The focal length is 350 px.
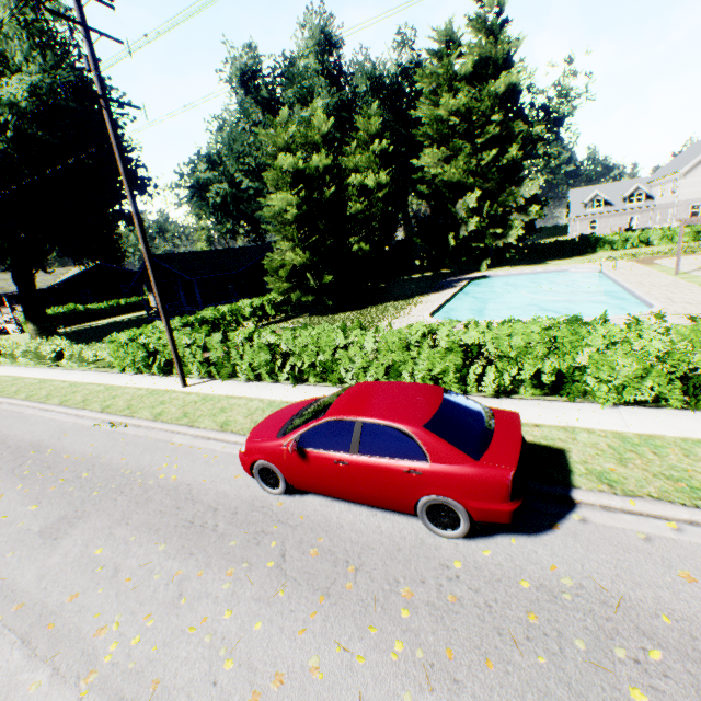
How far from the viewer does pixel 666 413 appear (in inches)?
270

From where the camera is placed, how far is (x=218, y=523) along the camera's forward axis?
225 inches

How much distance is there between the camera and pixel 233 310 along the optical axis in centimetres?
2077

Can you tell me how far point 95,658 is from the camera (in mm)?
3883

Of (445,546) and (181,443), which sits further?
(181,443)

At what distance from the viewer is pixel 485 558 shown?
4.45 metres

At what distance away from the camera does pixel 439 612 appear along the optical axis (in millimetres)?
3869

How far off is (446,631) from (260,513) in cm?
329

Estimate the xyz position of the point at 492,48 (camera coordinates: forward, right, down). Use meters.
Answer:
(32.06, 12.98, -27.60)

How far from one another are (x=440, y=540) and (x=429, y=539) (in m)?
0.15

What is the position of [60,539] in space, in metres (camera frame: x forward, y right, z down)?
(5.82, -4.81, 3.14)

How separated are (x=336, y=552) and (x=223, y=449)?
166 inches

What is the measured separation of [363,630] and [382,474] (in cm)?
174

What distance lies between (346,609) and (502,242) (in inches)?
1548

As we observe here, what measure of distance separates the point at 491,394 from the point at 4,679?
9022 millimetres

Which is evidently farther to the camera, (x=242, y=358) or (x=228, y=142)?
(x=228, y=142)

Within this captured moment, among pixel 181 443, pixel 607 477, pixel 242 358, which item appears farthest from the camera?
pixel 242 358

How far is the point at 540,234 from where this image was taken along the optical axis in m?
78.4

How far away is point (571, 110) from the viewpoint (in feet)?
114

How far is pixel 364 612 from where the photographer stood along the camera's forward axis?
13.1 feet

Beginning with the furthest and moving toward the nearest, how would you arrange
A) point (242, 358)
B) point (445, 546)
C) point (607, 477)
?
point (242, 358)
point (607, 477)
point (445, 546)

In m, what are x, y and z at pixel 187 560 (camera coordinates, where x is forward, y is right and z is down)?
(5.04, -2.34, 3.02)

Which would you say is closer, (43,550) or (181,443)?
(43,550)
